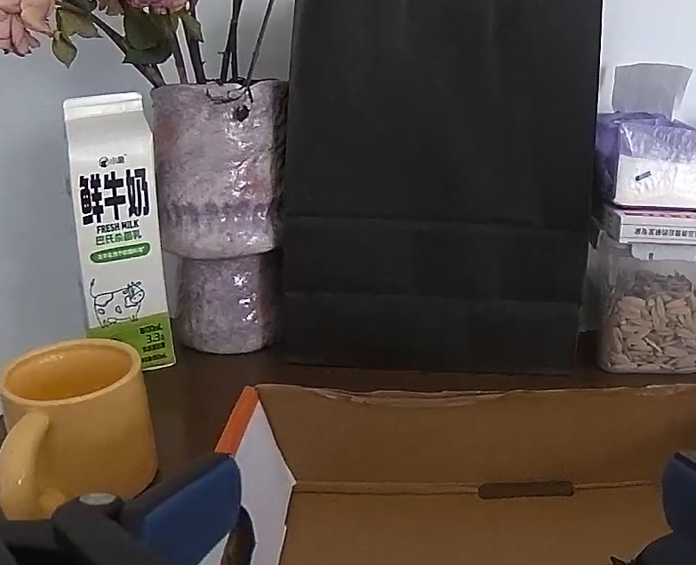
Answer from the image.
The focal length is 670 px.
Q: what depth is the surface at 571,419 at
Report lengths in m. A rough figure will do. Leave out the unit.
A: 0.36
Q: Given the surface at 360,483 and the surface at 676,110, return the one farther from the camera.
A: surface at 676,110
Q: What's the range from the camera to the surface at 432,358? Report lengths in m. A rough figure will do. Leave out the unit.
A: 0.56
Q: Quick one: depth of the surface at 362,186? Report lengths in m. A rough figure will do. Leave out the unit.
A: 0.54
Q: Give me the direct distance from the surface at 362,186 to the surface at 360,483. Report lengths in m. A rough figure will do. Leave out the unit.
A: 0.25
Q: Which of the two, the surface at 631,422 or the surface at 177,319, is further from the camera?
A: surface at 177,319
